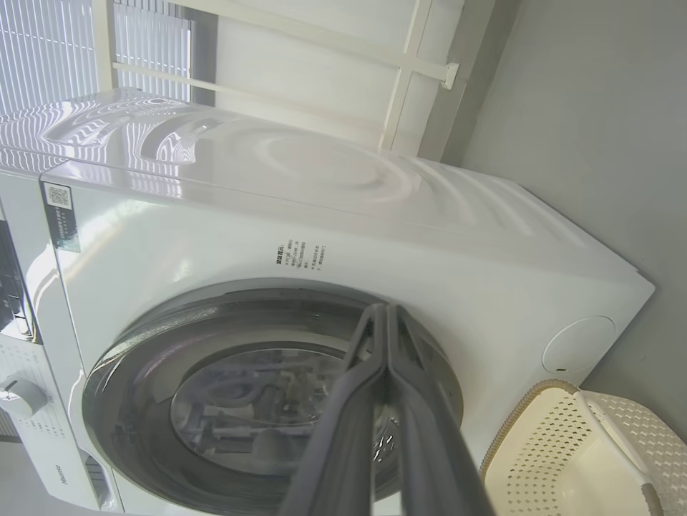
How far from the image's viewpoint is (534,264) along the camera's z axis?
0.412 meters

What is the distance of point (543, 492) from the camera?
516 millimetres

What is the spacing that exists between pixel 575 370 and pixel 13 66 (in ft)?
5.606

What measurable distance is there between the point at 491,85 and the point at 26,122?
109.6cm

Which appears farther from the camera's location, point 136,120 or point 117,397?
point 136,120

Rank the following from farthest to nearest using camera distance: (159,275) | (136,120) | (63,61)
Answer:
(63,61)
(136,120)
(159,275)

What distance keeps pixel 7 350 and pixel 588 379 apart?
0.796 m

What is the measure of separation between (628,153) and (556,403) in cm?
42.4

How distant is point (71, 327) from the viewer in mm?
412

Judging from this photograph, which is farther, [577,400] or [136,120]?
[136,120]

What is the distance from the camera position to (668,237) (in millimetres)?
440

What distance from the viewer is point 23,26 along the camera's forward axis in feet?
3.699

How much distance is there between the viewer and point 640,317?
1.487ft

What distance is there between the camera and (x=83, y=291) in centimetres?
39.0

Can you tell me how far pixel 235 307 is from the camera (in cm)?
38.4

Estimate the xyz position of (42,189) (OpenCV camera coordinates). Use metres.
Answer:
(-0.276, -0.062, 0.345)

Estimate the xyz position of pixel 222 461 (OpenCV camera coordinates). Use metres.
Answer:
(-0.193, 0.326, 0.550)

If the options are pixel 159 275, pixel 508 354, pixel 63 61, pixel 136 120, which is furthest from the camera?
pixel 63 61

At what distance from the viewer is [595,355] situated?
0.467 m

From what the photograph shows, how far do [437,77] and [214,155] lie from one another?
3.306 ft

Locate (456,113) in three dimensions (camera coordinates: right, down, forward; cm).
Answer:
(35.4, -45.2, 110.4)

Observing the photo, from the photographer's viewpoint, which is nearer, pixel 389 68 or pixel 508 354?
pixel 508 354

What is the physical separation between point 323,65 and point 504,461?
4.004 ft
